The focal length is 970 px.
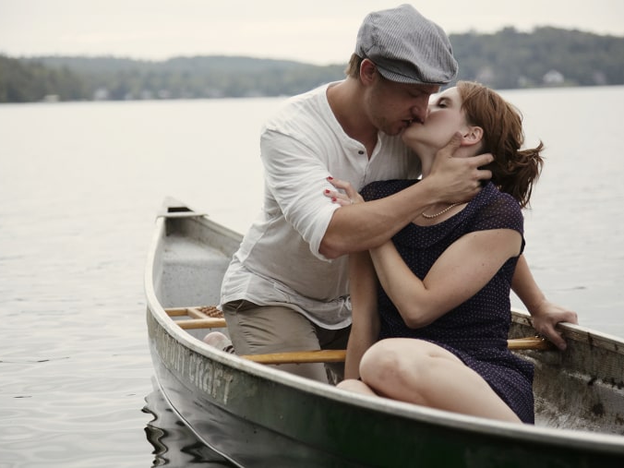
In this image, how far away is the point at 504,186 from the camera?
4283 mm

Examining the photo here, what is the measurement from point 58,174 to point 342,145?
29770 millimetres

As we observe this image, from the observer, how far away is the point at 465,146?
13.5ft

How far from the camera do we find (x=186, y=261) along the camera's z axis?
27.5 ft

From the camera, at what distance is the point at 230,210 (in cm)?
2306

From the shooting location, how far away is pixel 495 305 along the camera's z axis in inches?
160

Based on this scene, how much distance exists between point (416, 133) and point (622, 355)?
150 cm

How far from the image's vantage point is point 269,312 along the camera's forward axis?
4.85 m

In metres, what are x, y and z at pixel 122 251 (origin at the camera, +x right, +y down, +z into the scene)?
(-3.18, 0.29, 16.35)

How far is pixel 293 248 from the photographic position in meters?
4.73

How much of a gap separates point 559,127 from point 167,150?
22.0m

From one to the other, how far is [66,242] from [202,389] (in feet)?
42.1

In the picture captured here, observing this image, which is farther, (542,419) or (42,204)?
(42,204)

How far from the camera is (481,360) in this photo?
400cm

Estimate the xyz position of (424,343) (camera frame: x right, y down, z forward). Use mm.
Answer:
(428, 419, 3710)

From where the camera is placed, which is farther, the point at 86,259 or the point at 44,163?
the point at 44,163

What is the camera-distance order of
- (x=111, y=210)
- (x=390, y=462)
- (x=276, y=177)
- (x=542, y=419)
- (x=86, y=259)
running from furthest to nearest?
(x=111, y=210)
(x=86, y=259)
(x=542, y=419)
(x=276, y=177)
(x=390, y=462)

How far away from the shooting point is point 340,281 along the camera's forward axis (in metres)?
4.91

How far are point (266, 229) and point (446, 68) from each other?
1.24 meters

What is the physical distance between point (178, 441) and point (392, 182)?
2900 millimetres

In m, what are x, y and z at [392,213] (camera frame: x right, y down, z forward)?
(0.33, -0.08, 4.00)

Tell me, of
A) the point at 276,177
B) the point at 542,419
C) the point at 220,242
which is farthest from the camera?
the point at 220,242

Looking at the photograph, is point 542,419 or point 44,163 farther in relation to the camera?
point 44,163
